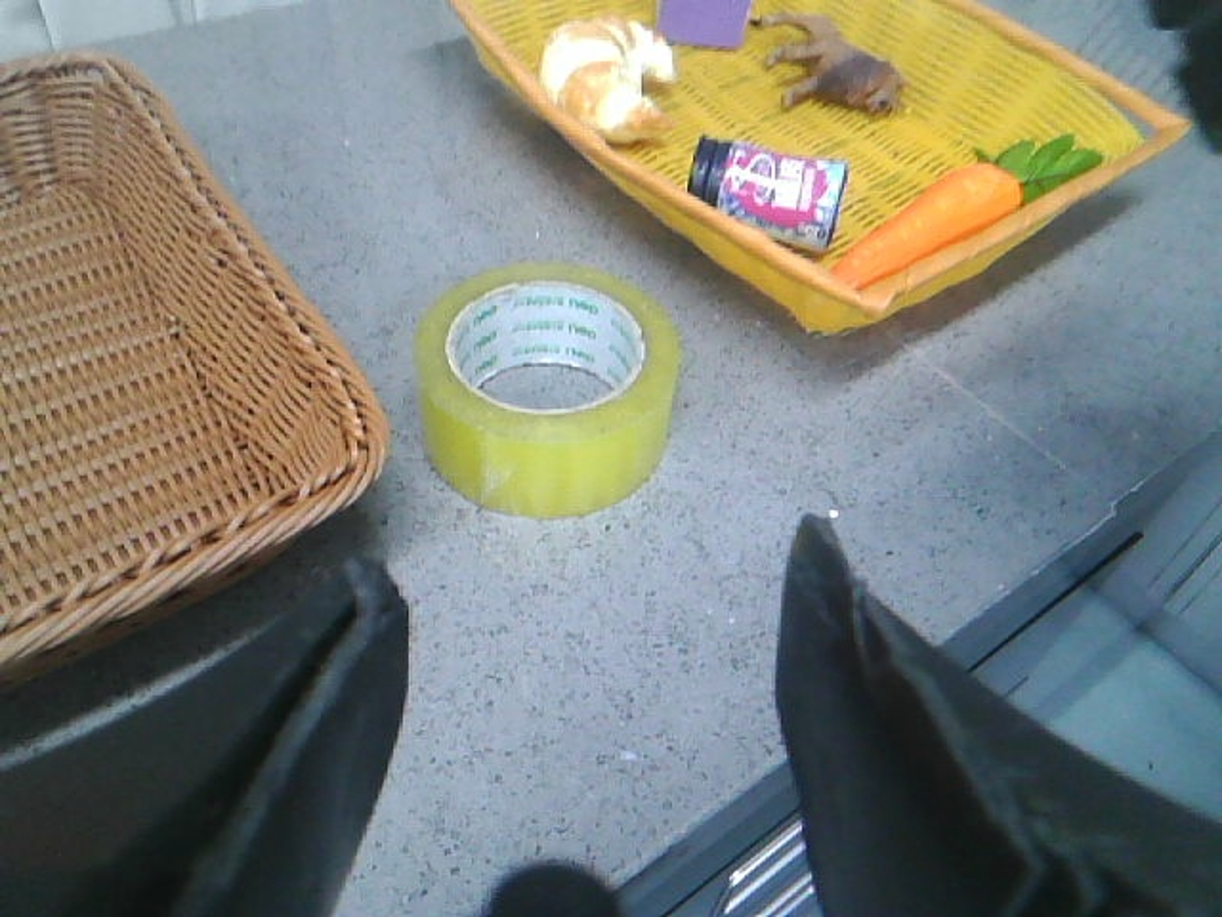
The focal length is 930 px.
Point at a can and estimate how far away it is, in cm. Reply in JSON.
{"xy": [768, 190], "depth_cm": 47.7}
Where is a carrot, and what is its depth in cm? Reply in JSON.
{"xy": [928, 222], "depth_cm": 47.6}
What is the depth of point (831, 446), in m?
0.42
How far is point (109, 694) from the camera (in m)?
0.32
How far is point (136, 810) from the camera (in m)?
0.07
